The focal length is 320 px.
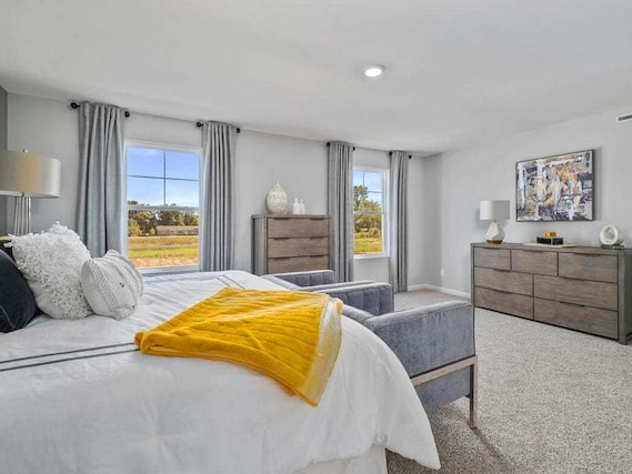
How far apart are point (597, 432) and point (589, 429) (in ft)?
0.11

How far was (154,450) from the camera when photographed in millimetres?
874

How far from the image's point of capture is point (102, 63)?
248 centimetres

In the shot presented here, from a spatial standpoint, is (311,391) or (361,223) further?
(361,223)

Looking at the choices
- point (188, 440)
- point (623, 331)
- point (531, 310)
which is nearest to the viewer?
point (188, 440)

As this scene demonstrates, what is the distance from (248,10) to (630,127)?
13.3ft

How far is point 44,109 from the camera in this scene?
123 inches

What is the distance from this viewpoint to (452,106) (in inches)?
135

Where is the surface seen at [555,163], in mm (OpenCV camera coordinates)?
(2941, -900, 3997)

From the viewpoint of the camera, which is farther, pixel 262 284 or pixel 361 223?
pixel 361 223

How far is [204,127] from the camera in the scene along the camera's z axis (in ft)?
12.5

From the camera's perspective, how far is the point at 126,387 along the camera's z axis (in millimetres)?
902

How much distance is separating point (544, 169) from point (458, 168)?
1323 millimetres

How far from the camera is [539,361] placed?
8.86 feet

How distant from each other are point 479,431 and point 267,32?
2.74m

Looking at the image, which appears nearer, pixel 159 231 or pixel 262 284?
pixel 262 284

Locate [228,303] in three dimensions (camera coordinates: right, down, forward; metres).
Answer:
(-0.45, 0.34, 1.62)

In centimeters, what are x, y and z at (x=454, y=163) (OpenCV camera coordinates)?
(228, -121, 533)

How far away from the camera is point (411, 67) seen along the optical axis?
258 centimetres

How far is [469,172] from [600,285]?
241cm

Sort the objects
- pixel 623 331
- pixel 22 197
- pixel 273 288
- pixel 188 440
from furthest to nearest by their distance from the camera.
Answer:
pixel 623 331 → pixel 22 197 → pixel 273 288 → pixel 188 440

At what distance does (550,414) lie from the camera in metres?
1.93

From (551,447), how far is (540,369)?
1065 mm
